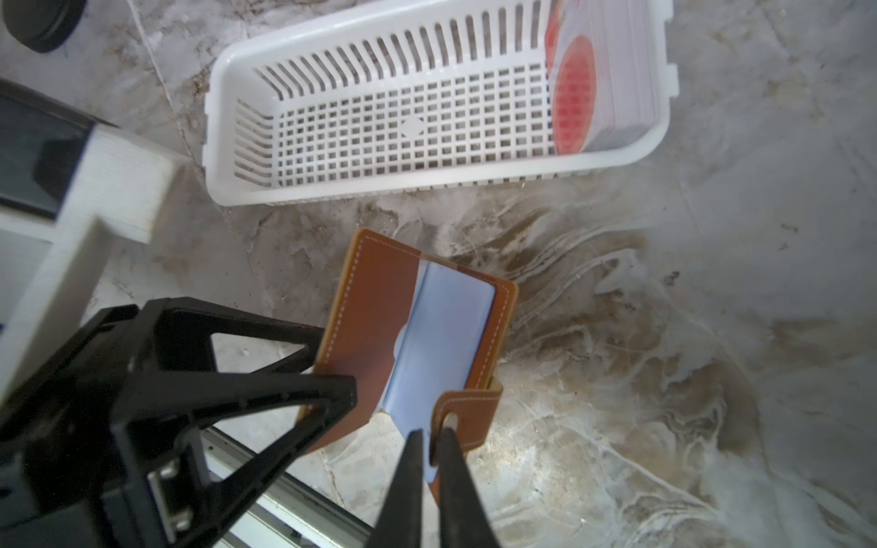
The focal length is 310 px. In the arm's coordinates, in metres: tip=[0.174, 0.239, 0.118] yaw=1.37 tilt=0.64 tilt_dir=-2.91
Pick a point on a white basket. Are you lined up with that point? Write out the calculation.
White basket: pixel (394, 96)
Spot straight below the gripper: (478, 375)
Error right in the image ≈ -0.054 m
Error up in the image ≈ 0.179 m
Image right, in the arm's axes = (cos(yaw), sin(yaw)) = (cos(1.37), sin(1.37)) = (0.199, 0.980)
Image up, in the arm's axes = (-sin(yaw), cos(yaw)) = (-0.980, 0.199)
Move = error right × image right + error up × image up = -0.054 × (0.199, 0.980) + 0.179 × (-0.980, 0.199) = (-0.186, -0.017) m
Target = tip + move = (0.174, 0.239) + (-0.186, -0.017) = (-0.012, 0.222) m
Length of the move = √((-0.186)² + (-0.017)²) = 0.187 m
Lined up (within 0.02 m)? 0.187 ≥ 0.02, so no
